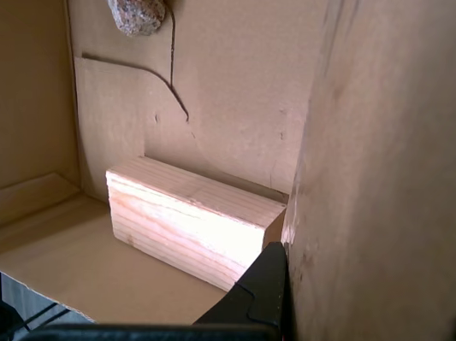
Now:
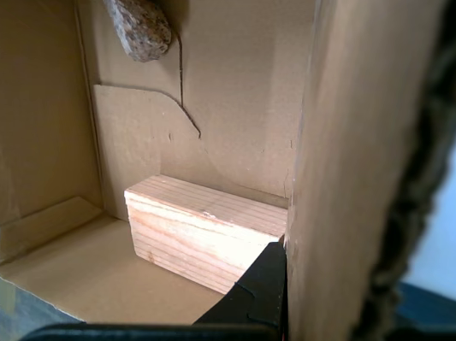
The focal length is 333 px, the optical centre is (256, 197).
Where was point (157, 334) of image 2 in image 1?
on the gripper
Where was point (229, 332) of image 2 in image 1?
on the gripper
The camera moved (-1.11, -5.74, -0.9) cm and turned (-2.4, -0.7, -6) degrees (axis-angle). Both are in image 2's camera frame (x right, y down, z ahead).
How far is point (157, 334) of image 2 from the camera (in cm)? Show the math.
In image 1: it moves with the camera, so can't triangulate
Depth: about 3.4 cm
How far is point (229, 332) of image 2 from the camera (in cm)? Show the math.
In image 1: it moves with the camera, so can't triangulate
Depth: about 3.4 cm
